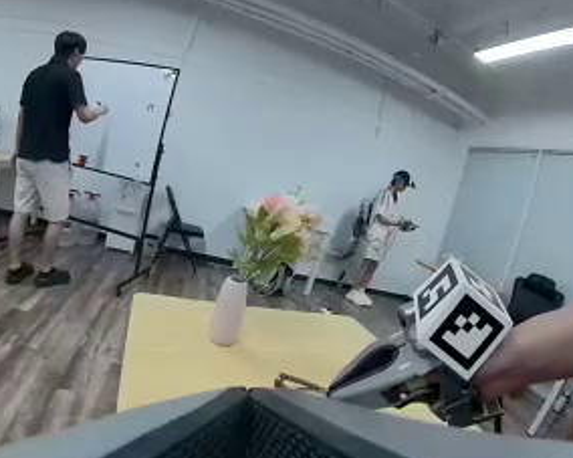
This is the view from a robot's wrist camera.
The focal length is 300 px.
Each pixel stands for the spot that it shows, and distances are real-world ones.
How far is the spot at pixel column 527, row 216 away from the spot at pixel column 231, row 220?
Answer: 11.3 ft.
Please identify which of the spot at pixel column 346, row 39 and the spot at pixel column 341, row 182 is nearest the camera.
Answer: The spot at pixel column 346, row 39.
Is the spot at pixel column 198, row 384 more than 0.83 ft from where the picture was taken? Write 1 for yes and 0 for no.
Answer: 1
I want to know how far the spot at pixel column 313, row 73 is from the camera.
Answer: 11.6 ft.
